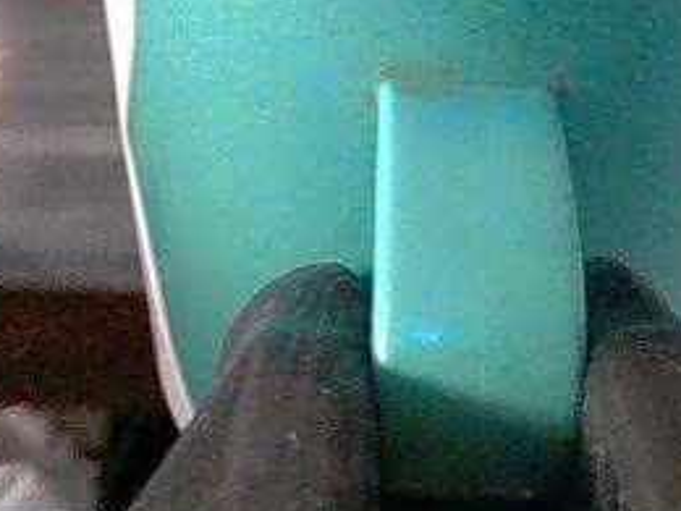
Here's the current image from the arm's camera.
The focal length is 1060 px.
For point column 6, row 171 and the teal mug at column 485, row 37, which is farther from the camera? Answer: point column 6, row 171
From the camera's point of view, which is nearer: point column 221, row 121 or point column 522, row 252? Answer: point column 522, row 252
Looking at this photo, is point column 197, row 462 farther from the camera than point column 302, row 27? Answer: no
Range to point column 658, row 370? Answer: 72 millimetres
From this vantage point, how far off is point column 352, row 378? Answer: 72 millimetres
